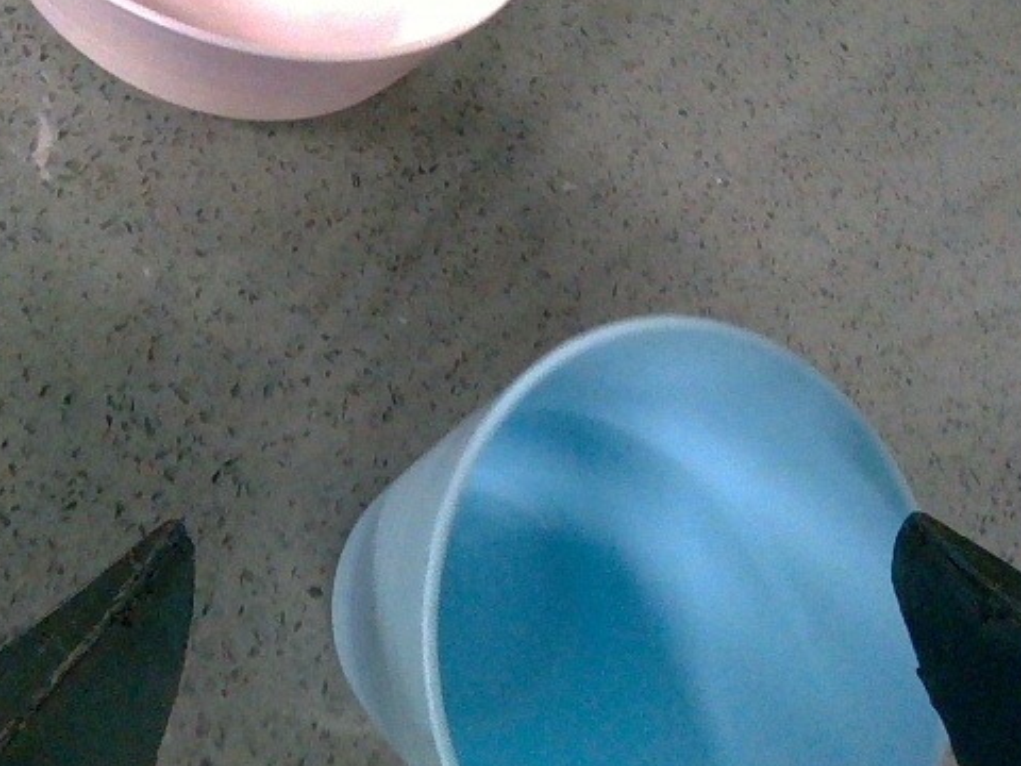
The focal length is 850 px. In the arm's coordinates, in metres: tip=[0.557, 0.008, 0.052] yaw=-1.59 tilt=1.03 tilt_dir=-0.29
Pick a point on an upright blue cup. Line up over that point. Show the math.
Upright blue cup: pixel (664, 639)
Where the gripper would land: (349, 618)
Gap right in the image ~ 0.051 m
Gap up in the image ~ -0.003 m
Image right, in the arm's axes = (cos(yaw), sin(yaw)) = (cos(-1.59), sin(-1.59)) = (-0.019, -1.000)
Image up, in the arm's axes = (-sin(yaw), cos(yaw)) = (1.000, -0.019)
Move = gap right * image right + gap up * image up = 0.051 * (-0.019, -1.000) + (-0.003) * (1.000, -0.019) = (-0.004, -0.051) m
Goal = tip + move = (0.557, 0.008) + (-0.004, -0.051) = (0.553, -0.043) m
Distance to move = sqrt((-0.004)**2 + (-0.051)**2) = 0.051 m
Already lined up (within 0.02 m)? 0.051 >= 0.02, so no
